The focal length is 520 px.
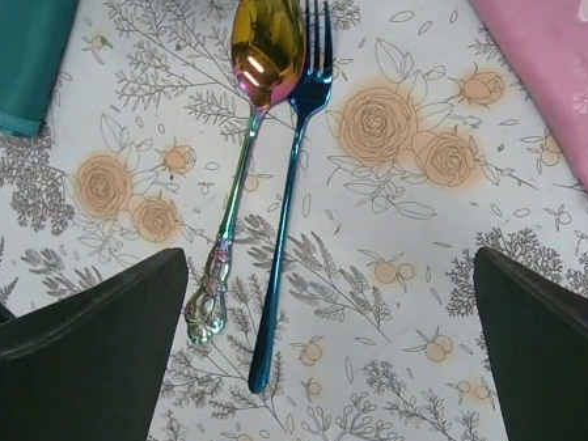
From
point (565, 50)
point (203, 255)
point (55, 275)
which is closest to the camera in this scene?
point (565, 50)

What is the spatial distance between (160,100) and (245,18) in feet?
0.260

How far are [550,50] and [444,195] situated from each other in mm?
84

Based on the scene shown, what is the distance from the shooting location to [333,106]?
27.2cm

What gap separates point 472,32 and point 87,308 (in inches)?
8.81

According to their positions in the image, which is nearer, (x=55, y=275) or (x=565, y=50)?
(x=565, y=50)

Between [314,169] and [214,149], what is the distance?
6.1 centimetres

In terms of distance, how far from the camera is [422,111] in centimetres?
25.8

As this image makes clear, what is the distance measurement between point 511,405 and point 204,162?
22.1cm

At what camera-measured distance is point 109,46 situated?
1.029ft

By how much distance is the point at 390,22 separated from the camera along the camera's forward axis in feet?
0.851

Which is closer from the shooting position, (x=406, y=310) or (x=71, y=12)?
(x=406, y=310)

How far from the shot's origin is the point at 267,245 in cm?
29.0

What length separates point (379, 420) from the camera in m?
0.277

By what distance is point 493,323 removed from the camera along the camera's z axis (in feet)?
0.428

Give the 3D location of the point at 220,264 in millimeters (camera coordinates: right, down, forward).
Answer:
(-41, 25, 298)

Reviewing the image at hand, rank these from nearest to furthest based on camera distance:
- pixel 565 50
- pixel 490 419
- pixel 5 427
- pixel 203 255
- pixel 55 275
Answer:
pixel 5 427 → pixel 565 50 → pixel 490 419 → pixel 203 255 → pixel 55 275

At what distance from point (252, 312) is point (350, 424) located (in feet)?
0.266

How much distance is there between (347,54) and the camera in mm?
268

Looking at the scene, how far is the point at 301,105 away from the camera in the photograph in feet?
0.900

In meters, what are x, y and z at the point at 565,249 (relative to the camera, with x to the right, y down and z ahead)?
(0.132, 0.014, 0.241)

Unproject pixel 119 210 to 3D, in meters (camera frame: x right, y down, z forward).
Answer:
(-0.104, -0.007, 0.319)
